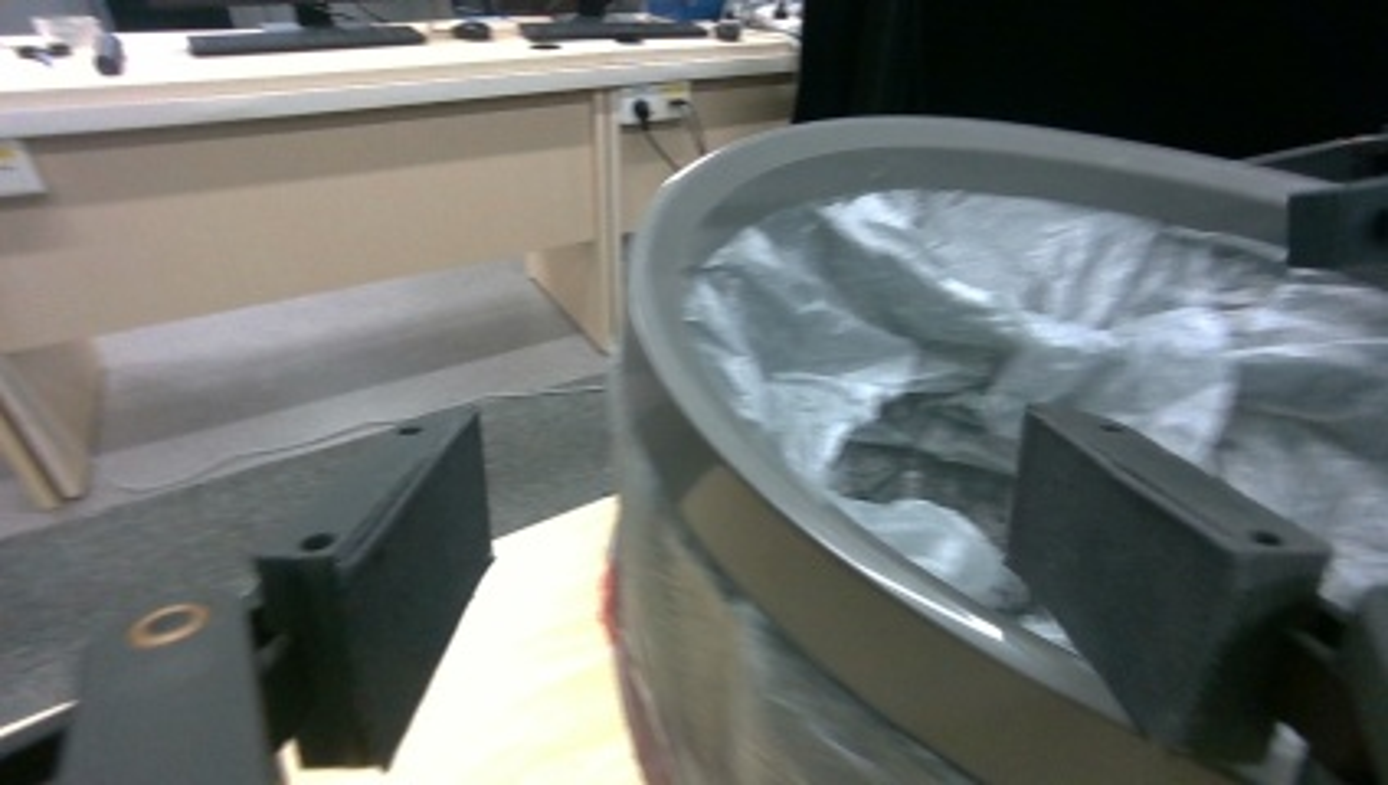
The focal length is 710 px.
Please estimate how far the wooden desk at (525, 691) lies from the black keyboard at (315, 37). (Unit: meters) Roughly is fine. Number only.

1.56

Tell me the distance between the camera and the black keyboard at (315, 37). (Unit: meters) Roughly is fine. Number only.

1.46

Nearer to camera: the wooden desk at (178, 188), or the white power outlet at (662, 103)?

wooden desk

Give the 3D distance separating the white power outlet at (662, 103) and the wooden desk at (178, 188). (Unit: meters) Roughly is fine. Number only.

0.95

